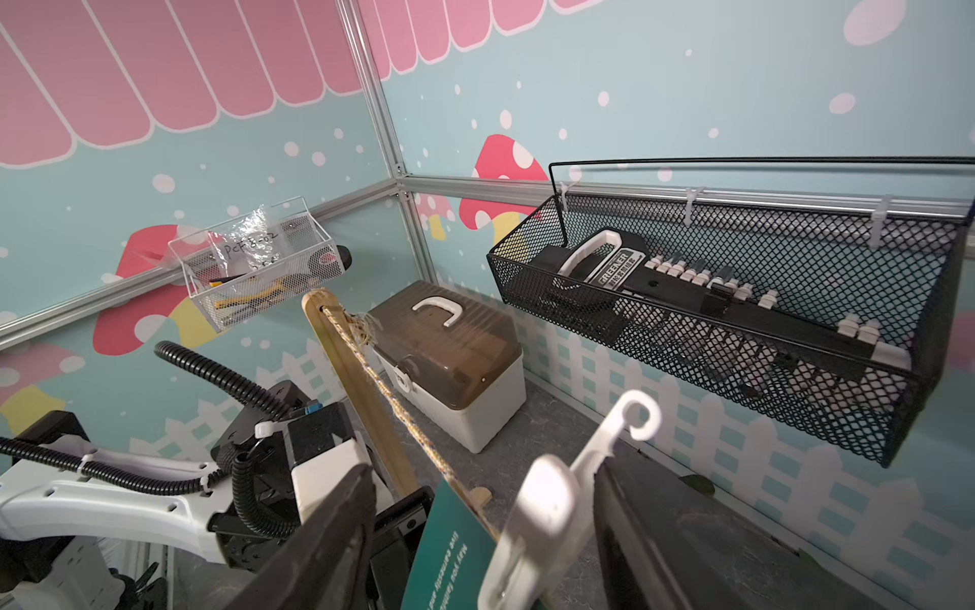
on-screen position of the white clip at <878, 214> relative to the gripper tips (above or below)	above
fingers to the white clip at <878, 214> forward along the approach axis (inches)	7.9
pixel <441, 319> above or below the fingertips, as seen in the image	above
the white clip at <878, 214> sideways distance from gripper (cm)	right: 30.2
